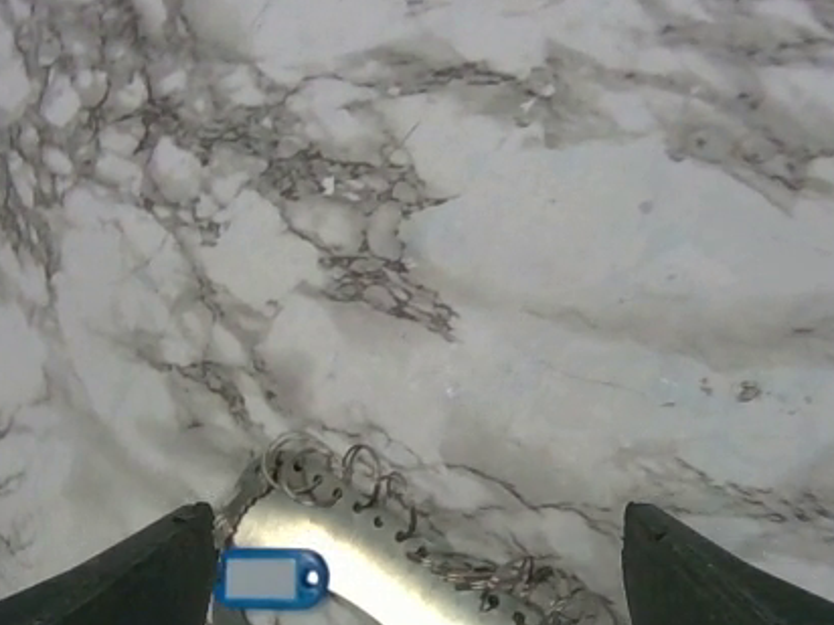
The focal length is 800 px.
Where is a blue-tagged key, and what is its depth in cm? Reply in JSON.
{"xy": [258, 577], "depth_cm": 29.2}
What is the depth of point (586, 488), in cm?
26.2
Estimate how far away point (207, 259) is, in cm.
34.0
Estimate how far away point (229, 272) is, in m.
0.334
